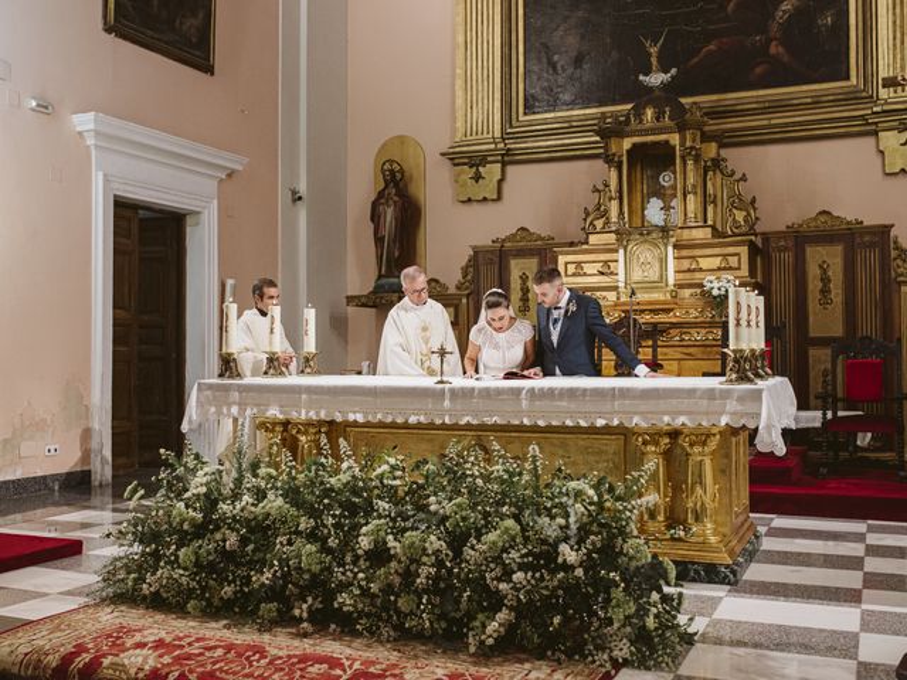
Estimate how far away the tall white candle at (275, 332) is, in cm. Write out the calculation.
Opposite edges: (275, 304), (275, 353)
Physical size ≈ 31.9 cm
Size in the image = 353 - 304 = 49 px
Focal length ≈ 960 px
Distance from the camera = focal length × physical size / size in the image = 960 × 31.9 / 49 = 625.0 cm
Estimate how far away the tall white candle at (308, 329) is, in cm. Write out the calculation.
Opposite edges: (309, 304), (309, 353)
Physical size ≈ 32.5 cm
Size in the image = 353 - 304 = 49 px
Distance from the camera = focal length × physical size / size in the image = 960 × 32.5 / 49 = 636.7 cm
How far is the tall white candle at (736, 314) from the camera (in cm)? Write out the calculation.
Opposite edges: (736, 287), (737, 349)
Physical size ≈ 31.4 cm
Size in the image = √((737 - 736)² + (349 - 287)²) = 62 px
Distance from the camera = focal length × physical size / size in the image = 960 × 31.4 / 62 = 486.2 cm
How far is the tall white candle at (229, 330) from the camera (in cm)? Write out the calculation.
Opposite edges: (231, 302), (229, 353)
Physical size ≈ 32.4 cm
Size in the image = √((231 - 229)² + (353 - 302)²) = 51 px
Distance from the camera = focal length × physical size / size in the image = 960 × 32.4 / 51 = 609.9 cm
